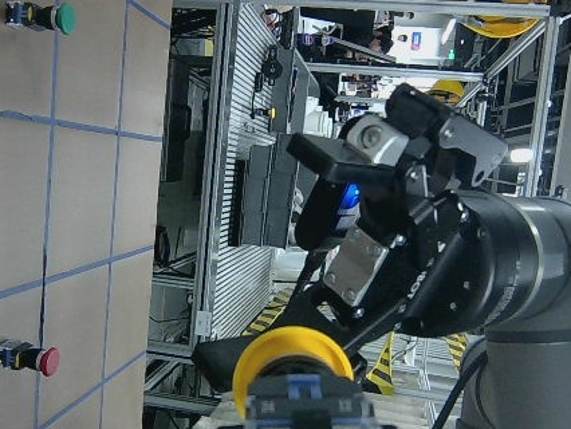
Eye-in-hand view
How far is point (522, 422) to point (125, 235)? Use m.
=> A string stretched from point (522, 422) to point (125, 235) would measure 0.950 m.
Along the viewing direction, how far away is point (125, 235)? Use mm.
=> From the lens, point (125, 235) is about 1213 mm away.
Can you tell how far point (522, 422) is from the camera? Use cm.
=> Relative to the camera, point (522, 422) sits at a depth of 38.7 cm.
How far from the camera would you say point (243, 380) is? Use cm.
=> From the lens, point (243, 380) is about 19.0 cm away.
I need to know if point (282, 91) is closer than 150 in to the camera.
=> Yes.
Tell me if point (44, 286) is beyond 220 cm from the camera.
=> No.
